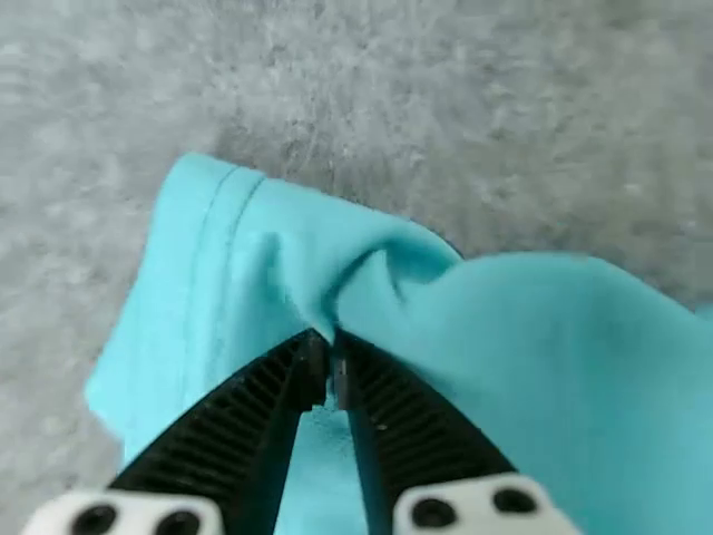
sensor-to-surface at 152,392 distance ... 13 cm
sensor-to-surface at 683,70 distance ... 12 cm
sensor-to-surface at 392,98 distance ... 12 cm
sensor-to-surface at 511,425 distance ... 13 cm
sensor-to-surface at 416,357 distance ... 13 cm
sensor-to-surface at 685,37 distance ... 12 cm
